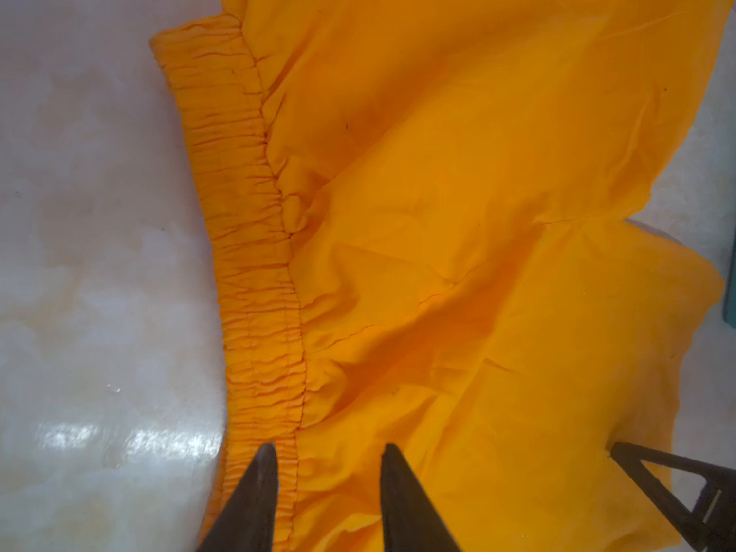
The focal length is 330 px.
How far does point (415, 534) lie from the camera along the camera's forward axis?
0.064 m

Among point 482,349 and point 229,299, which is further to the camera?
point 482,349

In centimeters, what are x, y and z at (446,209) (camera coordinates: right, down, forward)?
(4.8, -3.9, 21.5)

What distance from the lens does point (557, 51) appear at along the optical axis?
0.763 ft

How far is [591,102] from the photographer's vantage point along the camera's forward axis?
278 mm

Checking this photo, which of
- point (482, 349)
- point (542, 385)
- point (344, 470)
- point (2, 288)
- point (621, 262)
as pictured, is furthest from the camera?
point (621, 262)

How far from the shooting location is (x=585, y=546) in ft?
1.149

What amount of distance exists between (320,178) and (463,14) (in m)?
0.137

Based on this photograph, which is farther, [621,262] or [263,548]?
[621,262]

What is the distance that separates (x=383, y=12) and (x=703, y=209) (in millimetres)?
442

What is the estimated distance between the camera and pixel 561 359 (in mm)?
314

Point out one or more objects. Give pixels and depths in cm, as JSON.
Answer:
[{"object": "stretchy waistband", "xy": [250, 238], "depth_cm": 16.6}]

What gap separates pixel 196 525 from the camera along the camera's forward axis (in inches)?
6.88

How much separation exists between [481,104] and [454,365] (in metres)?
0.149

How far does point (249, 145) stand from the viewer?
160mm

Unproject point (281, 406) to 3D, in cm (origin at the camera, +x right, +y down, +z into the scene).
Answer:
(-4.9, 6.8, 17.8)

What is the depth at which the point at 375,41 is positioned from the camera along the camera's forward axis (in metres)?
0.189

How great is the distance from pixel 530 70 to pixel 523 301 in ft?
0.500
